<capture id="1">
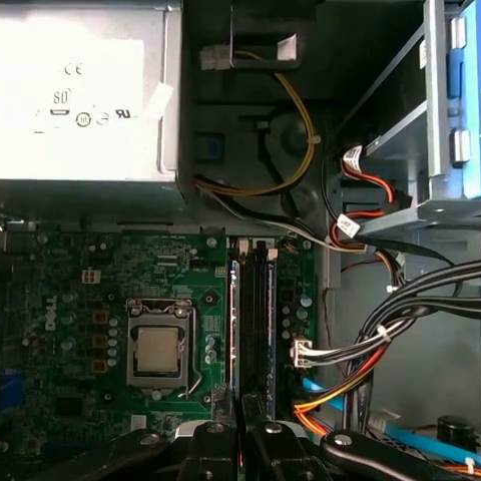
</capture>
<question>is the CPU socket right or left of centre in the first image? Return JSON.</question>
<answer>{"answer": "left"}</answer>
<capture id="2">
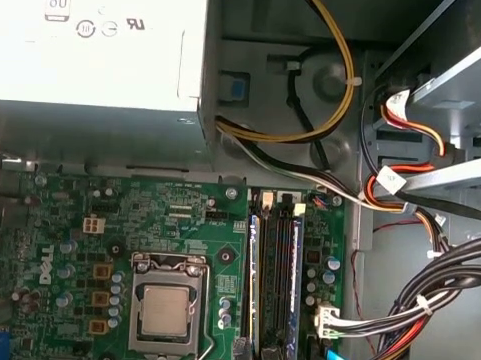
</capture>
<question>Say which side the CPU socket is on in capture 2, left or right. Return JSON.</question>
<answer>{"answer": "left"}</answer>
